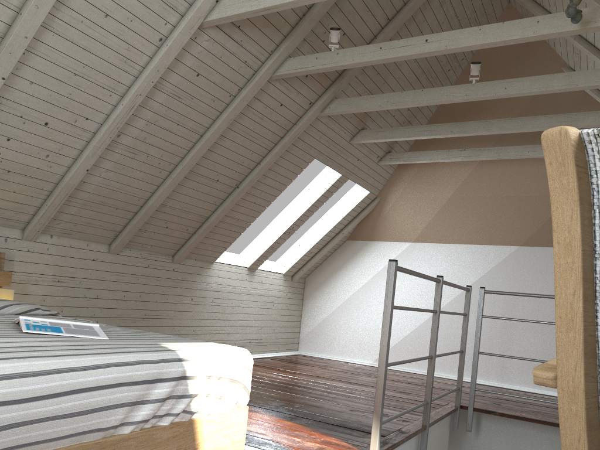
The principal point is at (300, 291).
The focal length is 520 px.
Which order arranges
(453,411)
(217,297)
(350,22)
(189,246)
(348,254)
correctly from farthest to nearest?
1. (348,254)
2. (217,297)
3. (189,246)
4. (453,411)
5. (350,22)

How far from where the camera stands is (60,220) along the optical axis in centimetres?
301

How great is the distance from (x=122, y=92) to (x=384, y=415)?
2.22 metres

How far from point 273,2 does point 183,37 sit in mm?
484

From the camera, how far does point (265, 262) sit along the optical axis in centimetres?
521

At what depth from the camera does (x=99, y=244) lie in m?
3.36

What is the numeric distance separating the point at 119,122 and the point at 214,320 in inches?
84.5

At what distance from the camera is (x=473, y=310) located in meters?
4.86

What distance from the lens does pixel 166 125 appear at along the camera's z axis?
113 inches

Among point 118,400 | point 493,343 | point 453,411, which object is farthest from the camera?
point 493,343

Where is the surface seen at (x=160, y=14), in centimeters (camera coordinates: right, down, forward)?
(-63, -125, 233)

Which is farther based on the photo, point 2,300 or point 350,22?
point 350,22

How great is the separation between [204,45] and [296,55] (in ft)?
2.02

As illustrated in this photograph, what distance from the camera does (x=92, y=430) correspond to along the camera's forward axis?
3.63 ft

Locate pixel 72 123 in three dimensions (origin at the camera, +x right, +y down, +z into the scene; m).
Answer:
(-1.12, -0.83, 2.54)

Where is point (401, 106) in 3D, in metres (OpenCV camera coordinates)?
(0.63, -1.16, 3.21)

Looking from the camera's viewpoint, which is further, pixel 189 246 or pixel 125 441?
pixel 189 246

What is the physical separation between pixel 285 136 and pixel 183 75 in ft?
3.25

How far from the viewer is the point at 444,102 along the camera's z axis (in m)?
3.08

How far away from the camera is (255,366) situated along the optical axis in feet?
14.6

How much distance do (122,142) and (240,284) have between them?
211cm

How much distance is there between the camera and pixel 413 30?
11.1 feet

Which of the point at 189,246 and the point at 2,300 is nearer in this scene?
the point at 2,300
